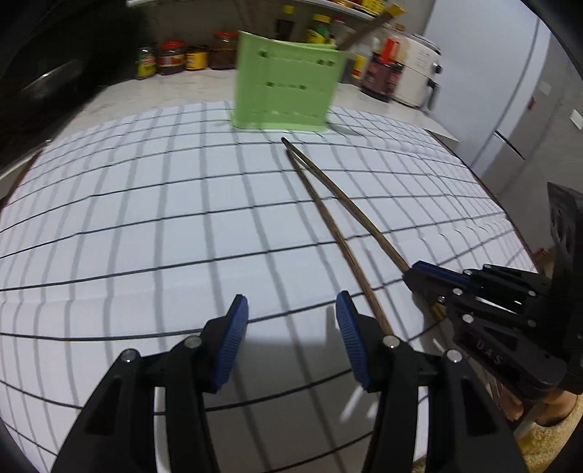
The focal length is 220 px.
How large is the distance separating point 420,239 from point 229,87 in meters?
0.48

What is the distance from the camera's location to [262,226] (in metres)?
0.17

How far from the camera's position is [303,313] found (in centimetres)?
13.9

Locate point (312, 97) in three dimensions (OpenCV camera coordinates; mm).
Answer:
(29, -198, 253)

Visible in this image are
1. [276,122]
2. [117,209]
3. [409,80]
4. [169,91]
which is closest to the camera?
[117,209]

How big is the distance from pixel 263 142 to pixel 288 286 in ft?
0.60

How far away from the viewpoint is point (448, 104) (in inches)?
22.77

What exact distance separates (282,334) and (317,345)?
2.2cm

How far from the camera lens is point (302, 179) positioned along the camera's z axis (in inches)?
8.57

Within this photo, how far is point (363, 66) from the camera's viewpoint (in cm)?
56.6

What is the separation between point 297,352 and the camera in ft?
0.41

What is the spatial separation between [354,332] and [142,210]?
0.18 meters

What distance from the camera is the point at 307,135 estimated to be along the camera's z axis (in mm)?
280

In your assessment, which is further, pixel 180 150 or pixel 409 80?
pixel 409 80

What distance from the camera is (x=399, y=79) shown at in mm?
513

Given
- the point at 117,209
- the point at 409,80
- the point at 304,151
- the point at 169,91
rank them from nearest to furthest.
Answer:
the point at 117,209 → the point at 304,151 → the point at 169,91 → the point at 409,80

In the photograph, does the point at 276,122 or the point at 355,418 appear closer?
the point at 355,418

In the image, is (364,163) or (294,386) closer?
(294,386)

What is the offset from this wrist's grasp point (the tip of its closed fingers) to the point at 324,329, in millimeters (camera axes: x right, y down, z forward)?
(22, 19, 5)

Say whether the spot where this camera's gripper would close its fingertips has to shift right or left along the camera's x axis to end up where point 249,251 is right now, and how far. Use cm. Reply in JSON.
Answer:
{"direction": "left", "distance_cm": 2.9}

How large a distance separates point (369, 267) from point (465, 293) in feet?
0.26

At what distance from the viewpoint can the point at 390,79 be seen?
1.647ft

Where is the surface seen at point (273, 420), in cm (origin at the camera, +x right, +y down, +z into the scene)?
(-0.9, 9.8, 9.7)

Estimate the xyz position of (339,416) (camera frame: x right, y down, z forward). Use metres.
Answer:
(0.029, 0.102, 0.103)

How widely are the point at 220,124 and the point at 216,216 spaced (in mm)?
174

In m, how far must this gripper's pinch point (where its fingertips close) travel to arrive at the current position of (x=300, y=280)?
0.03

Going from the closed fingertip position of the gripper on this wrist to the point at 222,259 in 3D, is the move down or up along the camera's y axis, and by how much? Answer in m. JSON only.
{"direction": "up", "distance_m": 0.025}
